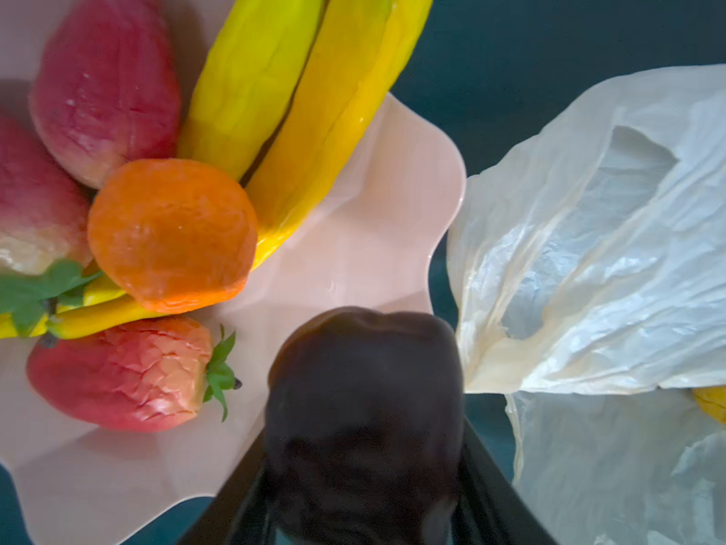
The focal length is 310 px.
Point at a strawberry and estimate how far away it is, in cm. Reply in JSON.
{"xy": [126, 373], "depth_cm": 13.1}
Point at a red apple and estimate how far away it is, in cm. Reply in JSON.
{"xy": [108, 85], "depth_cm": 10.2}
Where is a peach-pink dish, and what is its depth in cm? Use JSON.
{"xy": [353, 245], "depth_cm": 17.7}
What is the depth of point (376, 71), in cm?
11.4
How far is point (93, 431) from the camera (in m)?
0.15
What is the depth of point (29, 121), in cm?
11.7
